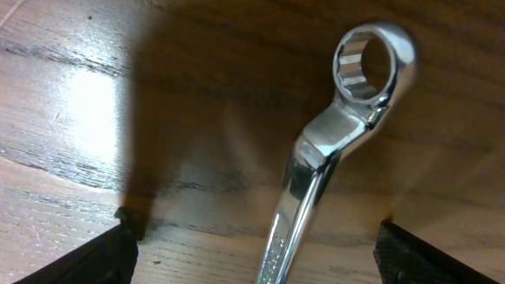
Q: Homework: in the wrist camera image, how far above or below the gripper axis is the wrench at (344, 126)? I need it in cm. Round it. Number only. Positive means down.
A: -5
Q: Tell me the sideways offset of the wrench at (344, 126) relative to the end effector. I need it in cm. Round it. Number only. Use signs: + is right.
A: 2
